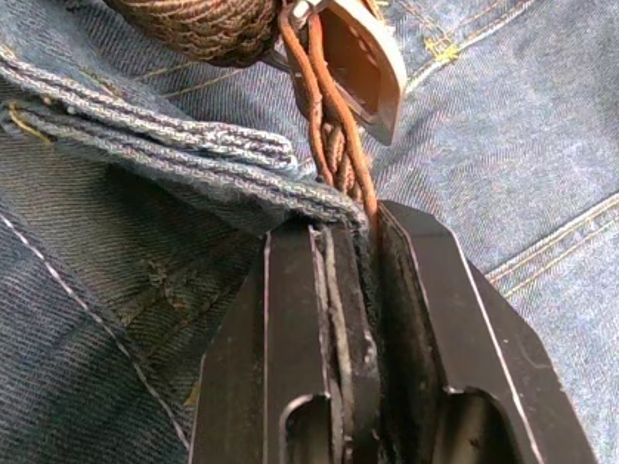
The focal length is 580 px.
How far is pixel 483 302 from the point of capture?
0.225 ft

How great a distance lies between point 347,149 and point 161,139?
29mm

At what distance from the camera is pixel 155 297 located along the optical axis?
11.5 centimetres

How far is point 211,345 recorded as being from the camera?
6.6 cm

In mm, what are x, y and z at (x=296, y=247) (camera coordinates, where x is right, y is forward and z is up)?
(-2, 75, -2)

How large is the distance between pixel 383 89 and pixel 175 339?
6.2 cm

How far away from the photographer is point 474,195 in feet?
0.510

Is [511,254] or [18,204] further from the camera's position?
[511,254]

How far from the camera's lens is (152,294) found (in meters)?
0.115

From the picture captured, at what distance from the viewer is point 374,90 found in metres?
0.104

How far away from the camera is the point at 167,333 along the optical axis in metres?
0.113

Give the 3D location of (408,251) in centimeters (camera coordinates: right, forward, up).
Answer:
(1.3, 7.4, -0.3)

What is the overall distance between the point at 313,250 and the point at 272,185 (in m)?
0.014

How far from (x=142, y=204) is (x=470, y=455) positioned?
0.086m

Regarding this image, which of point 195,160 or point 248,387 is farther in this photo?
point 195,160

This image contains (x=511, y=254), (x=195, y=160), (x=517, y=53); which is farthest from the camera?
(x=517, y=53)

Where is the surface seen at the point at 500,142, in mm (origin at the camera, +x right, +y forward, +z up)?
(56, 171, 26)

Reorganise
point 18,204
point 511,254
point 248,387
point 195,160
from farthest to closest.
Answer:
point 511,254, point 18,204, point 195,160, point 248,387

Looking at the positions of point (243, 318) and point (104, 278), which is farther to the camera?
point (104, 278)

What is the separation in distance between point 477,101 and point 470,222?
0.148 ft

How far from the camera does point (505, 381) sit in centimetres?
6.0

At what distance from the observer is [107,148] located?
0.292 ft
